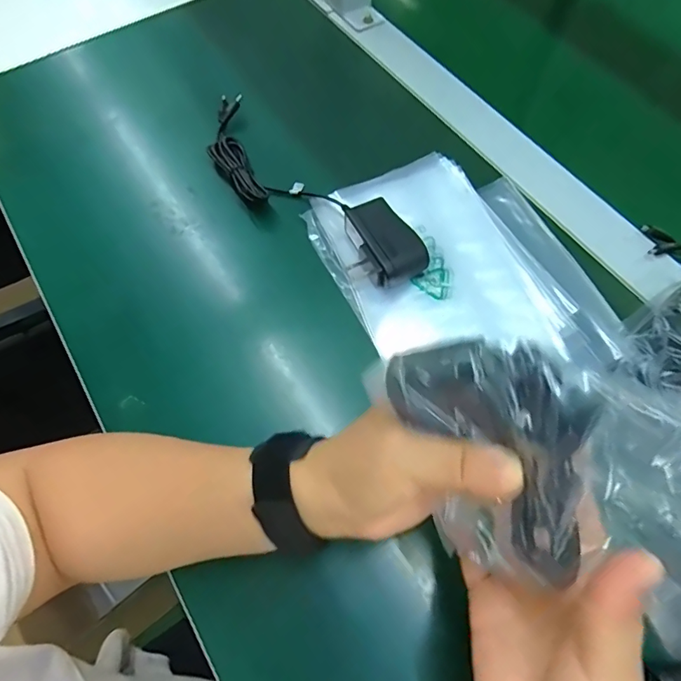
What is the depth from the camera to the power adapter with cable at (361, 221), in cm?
41.4
